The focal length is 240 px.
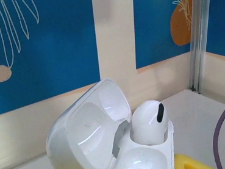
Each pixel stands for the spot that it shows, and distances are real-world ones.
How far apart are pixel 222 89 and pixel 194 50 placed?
0.172 metres

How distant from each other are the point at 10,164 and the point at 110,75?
1.075 ft

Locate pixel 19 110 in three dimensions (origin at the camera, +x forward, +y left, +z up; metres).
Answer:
(0.561, 0.209, -0.057)

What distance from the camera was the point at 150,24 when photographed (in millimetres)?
703

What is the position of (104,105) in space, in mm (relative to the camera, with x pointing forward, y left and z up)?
(90, 3, -8)

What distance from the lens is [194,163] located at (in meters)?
0.076

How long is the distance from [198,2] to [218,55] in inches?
7.58

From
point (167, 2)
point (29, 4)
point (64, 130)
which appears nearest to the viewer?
point (64, 130)

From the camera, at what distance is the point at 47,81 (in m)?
0.577

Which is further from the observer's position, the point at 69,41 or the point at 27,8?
the point at 69,41

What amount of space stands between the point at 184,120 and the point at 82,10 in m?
0.406

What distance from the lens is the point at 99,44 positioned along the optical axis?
0.624 meters

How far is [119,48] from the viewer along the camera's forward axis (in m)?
0.664

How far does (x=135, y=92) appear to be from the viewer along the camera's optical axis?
2.461ft

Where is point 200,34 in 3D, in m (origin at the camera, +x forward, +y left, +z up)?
(0.807, -0.306, 0.174)

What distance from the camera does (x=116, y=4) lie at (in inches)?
24.30

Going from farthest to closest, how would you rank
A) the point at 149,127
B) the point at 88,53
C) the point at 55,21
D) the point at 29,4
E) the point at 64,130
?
the point at 88,53
the point at 55,21
the point at 29,4
the point at 149,127
the point at 64,130

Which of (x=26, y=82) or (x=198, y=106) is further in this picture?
(x=198, y=106)

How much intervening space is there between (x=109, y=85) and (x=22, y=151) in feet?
1.833

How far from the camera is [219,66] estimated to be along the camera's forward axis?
2.625 feet

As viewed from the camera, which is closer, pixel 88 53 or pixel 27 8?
pixel 27 8

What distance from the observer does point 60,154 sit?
61 mm

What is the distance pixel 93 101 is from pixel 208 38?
2.681 feet
